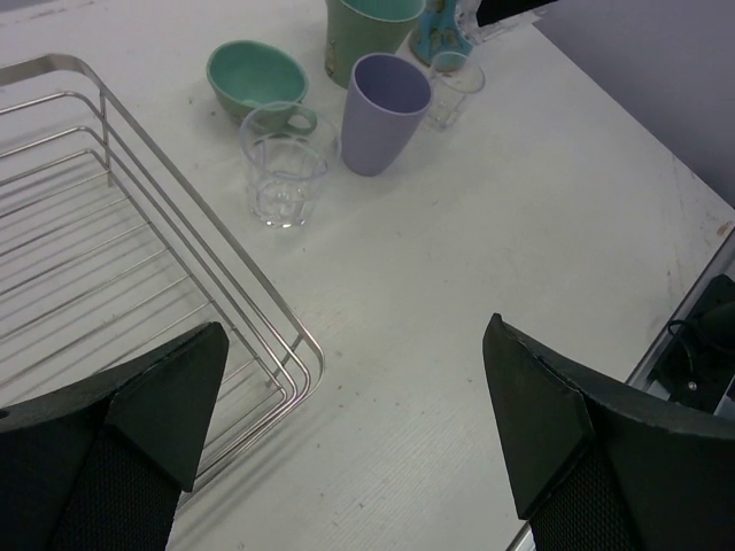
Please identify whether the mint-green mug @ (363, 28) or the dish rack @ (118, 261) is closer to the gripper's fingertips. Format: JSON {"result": "dish rack"}
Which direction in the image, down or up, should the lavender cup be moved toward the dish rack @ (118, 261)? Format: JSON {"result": "down"}
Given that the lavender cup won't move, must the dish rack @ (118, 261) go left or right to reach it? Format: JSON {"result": "right"}
